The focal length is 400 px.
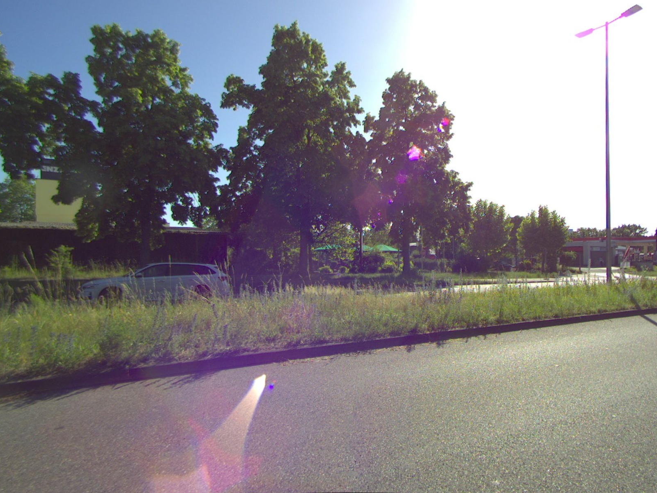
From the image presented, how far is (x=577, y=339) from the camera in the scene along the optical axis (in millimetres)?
6877

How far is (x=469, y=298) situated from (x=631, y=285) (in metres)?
8.93

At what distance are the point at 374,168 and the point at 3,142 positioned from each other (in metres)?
25.2

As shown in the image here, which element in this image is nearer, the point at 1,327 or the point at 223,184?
the point at 1,327

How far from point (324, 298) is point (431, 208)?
2211 centimetres

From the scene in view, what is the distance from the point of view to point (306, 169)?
26.0 metres

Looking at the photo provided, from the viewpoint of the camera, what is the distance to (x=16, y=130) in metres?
20.1

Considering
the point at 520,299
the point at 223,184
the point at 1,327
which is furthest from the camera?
the point at 223,184

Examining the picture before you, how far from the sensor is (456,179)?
32.8 m

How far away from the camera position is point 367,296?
9106 millimetres

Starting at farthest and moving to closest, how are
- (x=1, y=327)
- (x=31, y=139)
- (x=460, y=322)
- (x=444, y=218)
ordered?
(x=444, y=218) > (x=31, y=139) > (x=460, y=322) > (x=1, y=327)

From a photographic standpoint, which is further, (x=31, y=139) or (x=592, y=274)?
(x=31, y=139)

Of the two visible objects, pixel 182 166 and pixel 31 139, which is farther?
pixel 31 139

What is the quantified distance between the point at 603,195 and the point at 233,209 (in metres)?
21.2

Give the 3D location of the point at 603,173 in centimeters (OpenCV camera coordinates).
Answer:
(1051, -267, 1484)

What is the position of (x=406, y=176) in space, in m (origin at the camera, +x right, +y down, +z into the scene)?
(5.64, -4.88, 28.92)

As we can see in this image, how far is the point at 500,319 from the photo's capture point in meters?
7.90

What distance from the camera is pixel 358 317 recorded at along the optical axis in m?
6.95

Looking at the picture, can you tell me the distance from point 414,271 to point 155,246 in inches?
819

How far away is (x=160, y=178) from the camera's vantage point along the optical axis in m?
24.2

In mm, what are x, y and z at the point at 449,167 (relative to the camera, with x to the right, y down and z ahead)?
(10598, -6599, 34829)

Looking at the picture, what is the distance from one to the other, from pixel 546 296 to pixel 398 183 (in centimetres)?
2068

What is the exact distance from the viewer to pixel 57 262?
26.8 m
